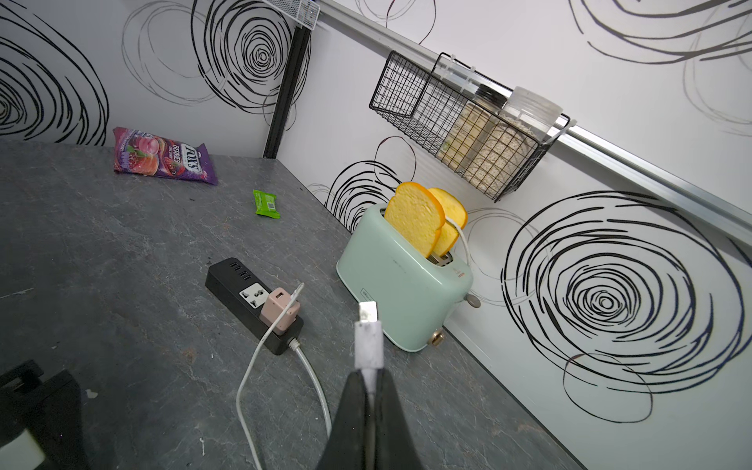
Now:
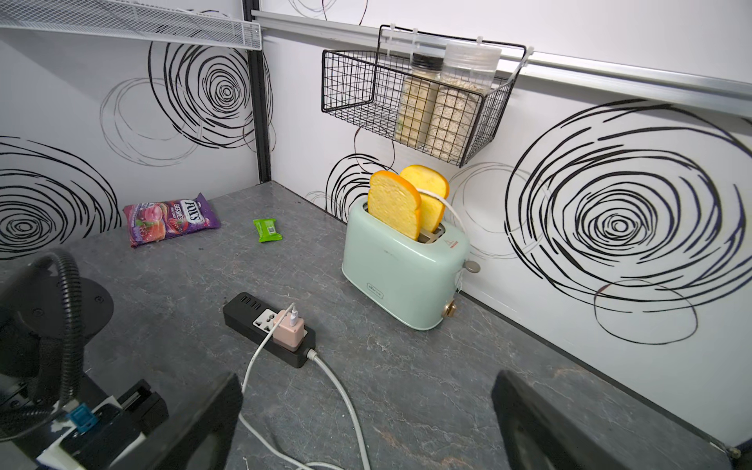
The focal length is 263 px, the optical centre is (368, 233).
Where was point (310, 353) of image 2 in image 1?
[293, 342]
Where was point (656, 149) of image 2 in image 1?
[654, 244]
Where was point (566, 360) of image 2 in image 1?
[528, 417]
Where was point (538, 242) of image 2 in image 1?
[528, 297]
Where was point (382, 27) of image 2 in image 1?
[442, 54]
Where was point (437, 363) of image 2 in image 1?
[414, 388]
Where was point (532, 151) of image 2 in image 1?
[546, 212]
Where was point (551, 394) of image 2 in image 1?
[514, 447]
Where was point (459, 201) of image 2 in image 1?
[464, 237]
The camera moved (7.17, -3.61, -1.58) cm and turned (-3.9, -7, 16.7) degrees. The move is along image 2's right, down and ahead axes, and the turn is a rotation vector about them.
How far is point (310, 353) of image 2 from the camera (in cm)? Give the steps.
Same point in image 1: (293, 342)
Lens distortion: small, but non-square pixels can throw off triangulation
Depth ≈ 40.9 cm
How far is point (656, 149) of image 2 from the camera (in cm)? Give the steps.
Same point in image 1: (654, 244)
Lens distortion: small
Without the rotation = (654, 244) rotated by (3.9, 7, -16.7) degrees = (725, 124)
Shift in x = 725 − 656 = 69 px
Pixels from centre = 725 − 368 = 357 px
Depth = (focal length × move right − pixels from centre × move ahead) / shift = (263 × 7.17 − 357 × (-1.58)) / 69 = (1885.71 − (-564.06)) / 69 = 2449.77 / 69 = 35.5 cm
